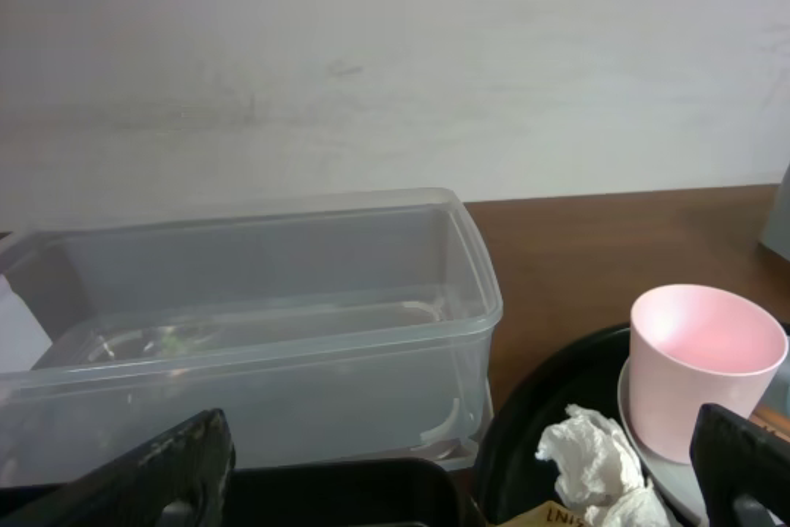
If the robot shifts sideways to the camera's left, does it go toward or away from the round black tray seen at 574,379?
away from
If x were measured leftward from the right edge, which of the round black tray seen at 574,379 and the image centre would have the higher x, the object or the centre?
the centre
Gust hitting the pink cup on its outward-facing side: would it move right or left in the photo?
left
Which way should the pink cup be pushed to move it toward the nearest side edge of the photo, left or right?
right
